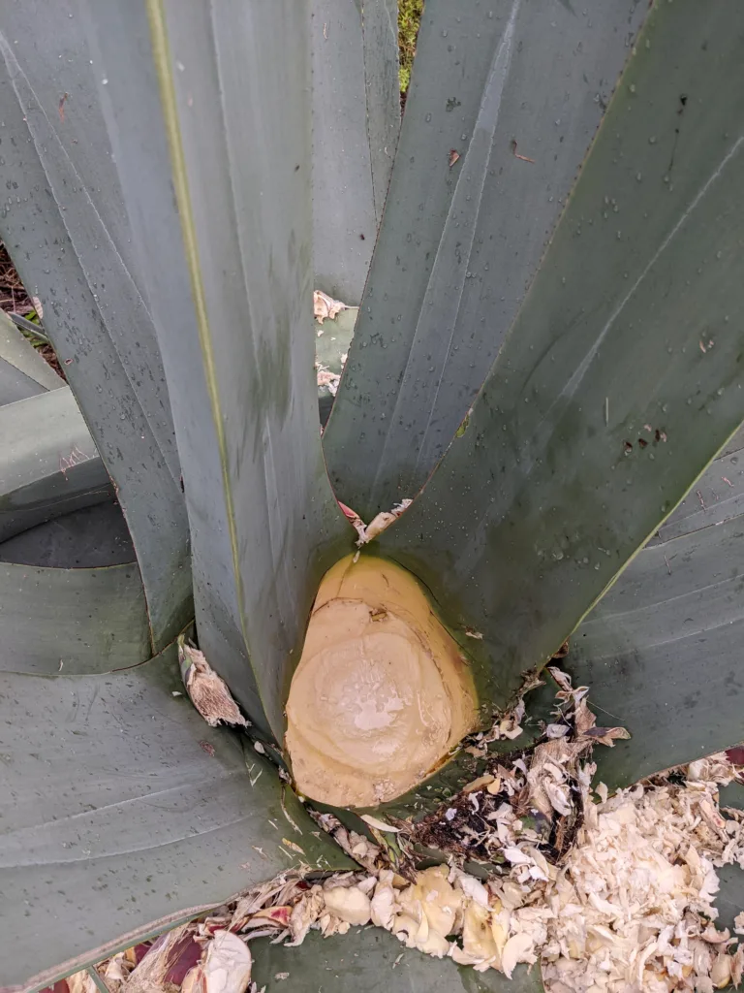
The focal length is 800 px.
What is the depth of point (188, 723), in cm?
54.3
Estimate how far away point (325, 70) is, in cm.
73.8
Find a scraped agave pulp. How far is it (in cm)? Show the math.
Location: (374, 688)
Endpoints: (360, 807), (387, 562)
Apparent size = √((387 - 360)² + (807 - 562)²) = 246 px
Real size ≈ 19.0 cm
Distance = focal length · real size / apparent size = 800 · 19.0 / 246 = 61.8 cm
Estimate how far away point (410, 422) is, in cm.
63.5
